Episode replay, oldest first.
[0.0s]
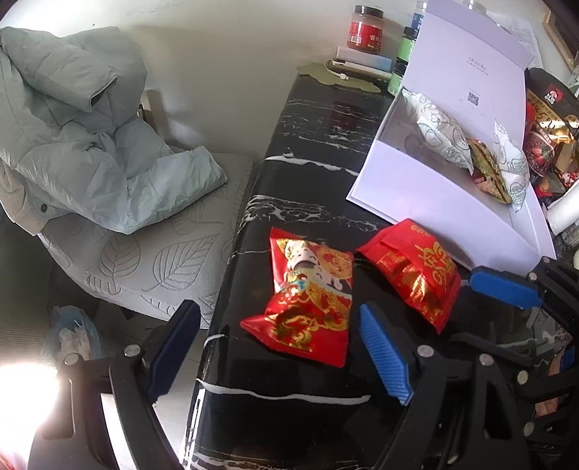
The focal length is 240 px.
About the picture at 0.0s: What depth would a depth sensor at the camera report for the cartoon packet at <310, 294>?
4.3 inches
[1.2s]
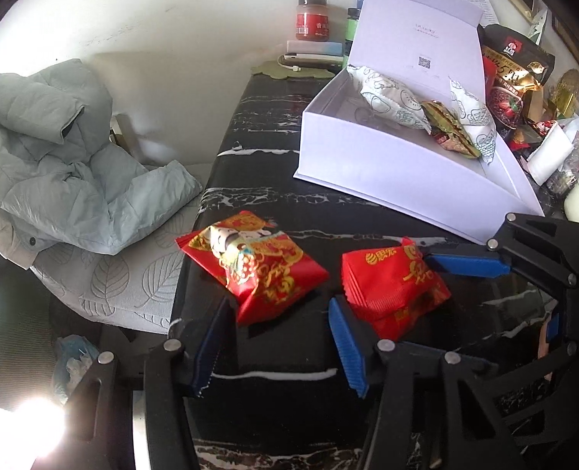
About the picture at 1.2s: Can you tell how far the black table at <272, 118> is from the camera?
10.0 inches
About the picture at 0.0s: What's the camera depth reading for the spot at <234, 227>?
20.1 inches
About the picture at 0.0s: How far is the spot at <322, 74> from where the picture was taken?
14.9 inches
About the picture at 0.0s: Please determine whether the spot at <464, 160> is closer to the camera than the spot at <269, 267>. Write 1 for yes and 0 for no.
0
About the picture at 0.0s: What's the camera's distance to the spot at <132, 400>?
1.7 inches
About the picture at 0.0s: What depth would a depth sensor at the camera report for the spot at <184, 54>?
16.9 inches
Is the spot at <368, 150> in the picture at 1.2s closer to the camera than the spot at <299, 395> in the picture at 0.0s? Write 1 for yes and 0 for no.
0
